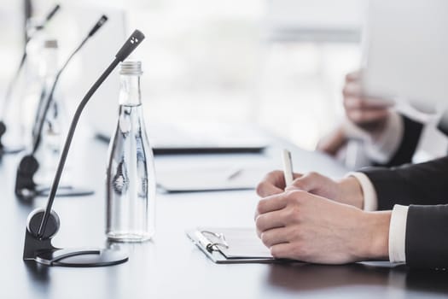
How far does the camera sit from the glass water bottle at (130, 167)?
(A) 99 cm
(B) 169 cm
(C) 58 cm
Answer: (B)
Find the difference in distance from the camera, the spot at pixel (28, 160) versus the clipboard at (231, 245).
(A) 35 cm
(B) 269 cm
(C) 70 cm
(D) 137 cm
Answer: (A)
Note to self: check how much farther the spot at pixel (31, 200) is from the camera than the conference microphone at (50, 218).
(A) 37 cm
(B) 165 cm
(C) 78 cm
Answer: (A)
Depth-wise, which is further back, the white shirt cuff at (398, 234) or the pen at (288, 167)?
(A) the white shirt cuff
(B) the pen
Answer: (B)
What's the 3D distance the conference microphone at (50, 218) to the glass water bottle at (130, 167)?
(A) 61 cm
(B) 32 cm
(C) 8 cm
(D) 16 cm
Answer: (D)
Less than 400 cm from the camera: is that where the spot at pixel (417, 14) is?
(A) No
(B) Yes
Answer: (B)
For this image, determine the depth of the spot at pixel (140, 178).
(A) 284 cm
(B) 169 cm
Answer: (B)
